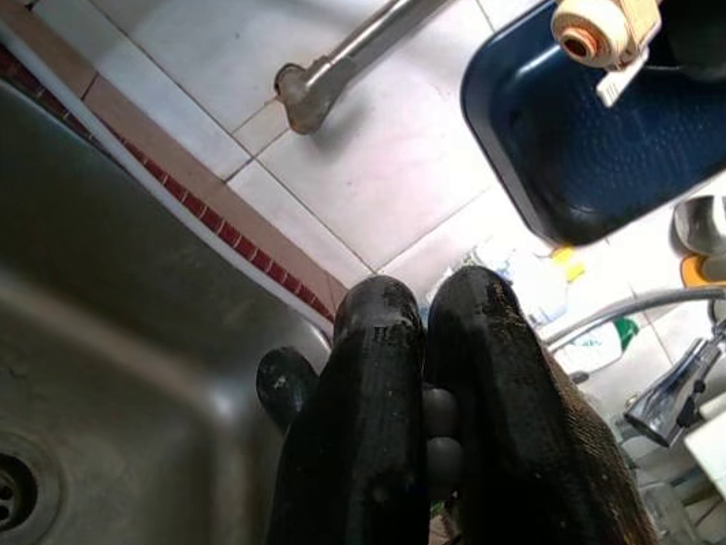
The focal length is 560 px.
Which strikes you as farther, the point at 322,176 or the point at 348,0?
the point at 322,176

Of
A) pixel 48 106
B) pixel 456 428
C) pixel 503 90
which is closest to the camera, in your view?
pixel 456 428

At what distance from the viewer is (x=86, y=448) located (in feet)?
1.383

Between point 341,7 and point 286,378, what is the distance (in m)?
0.390

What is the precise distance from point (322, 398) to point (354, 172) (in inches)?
18.90

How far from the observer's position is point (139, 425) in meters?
0.469

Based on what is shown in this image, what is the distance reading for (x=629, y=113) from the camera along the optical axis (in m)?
0.499

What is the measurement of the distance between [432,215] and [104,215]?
12.71 inches

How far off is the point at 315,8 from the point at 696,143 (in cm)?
39.7

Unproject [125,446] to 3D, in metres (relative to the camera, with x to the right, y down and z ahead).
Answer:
(-0.191, 0.140, 0.449)

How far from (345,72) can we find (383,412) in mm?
380

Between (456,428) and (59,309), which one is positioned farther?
(59,309)

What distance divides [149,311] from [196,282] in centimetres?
4.9

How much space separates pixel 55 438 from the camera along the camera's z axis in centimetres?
40.7

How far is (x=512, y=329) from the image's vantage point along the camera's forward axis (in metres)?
0.072

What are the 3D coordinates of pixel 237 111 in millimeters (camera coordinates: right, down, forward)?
(-108, -139, 470)

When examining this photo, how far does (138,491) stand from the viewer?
43.5 cm

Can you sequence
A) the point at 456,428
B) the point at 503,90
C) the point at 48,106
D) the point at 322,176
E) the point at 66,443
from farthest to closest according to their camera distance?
the point at 322,176 → the point at 503,90 → the point at 66,443 → the point at 48,106 → the point at 456,428

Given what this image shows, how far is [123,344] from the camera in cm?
47.8

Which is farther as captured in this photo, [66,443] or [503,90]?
[503,90]

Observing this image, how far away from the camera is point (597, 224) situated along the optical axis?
22.94 inches

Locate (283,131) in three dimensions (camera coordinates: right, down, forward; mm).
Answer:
(-71, -127, 490)

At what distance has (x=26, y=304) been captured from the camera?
0.427 m
